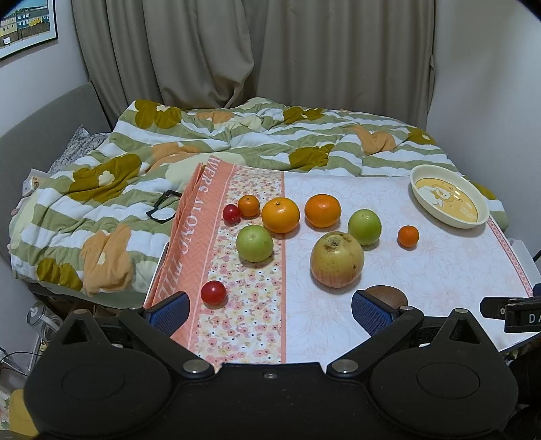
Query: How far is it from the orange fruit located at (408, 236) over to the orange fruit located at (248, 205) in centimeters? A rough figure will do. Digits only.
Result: 26
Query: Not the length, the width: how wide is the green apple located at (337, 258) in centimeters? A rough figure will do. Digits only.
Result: 7
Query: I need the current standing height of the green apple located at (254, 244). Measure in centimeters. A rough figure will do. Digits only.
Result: 5
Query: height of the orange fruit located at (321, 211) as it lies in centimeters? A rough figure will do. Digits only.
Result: 4
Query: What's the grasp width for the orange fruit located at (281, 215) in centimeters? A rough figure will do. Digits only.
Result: 6
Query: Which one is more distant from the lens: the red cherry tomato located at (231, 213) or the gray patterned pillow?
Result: gray patterned pillow
